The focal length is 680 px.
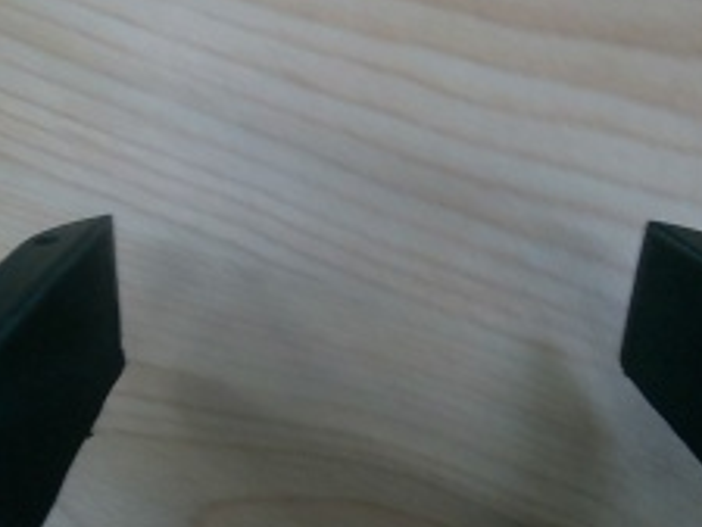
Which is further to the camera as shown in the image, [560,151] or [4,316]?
[560,151]

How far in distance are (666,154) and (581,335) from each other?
4.1 cm

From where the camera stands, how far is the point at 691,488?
11.3cm

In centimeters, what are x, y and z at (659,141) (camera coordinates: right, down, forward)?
(6.0, -2.4, 13.4)

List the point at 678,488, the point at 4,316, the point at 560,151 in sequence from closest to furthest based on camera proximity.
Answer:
the point at 4,316
the point at 678,488
the point at 560,151

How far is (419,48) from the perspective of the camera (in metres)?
0.142

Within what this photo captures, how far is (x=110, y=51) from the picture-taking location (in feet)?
0.465

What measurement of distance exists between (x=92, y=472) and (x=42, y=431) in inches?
1.71

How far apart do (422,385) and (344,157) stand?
1.81 inches

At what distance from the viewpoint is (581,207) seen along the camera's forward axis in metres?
0.129

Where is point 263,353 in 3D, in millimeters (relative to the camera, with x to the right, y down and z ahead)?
(-15, 16, 119)

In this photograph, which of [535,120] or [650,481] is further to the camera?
[535,120]

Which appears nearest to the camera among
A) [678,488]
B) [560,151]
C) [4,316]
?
[4,316]

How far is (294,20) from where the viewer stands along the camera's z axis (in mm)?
145

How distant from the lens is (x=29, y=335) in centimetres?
6.9

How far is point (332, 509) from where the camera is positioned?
11.1 centimetres

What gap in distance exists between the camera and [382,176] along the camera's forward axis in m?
0.131

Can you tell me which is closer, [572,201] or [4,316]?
[4,316]

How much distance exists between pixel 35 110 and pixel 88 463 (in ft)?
0.240

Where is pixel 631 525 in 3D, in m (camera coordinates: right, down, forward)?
(0.043, 0.041, 0.111)

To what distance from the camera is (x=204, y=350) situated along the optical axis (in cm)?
11.9

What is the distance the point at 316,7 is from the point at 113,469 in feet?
0.333

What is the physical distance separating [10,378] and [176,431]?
52 mm
